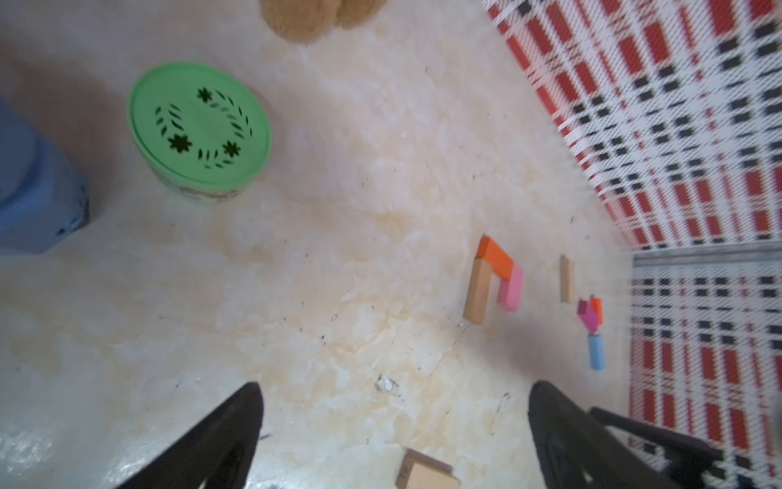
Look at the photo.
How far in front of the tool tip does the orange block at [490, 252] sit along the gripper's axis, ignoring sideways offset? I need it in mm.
approx. 256 mm

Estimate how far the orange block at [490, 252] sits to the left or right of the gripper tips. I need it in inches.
5.0 in to the right

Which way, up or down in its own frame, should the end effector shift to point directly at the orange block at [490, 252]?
down

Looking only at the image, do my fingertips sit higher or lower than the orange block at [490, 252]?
lower

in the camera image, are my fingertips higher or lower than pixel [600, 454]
higher

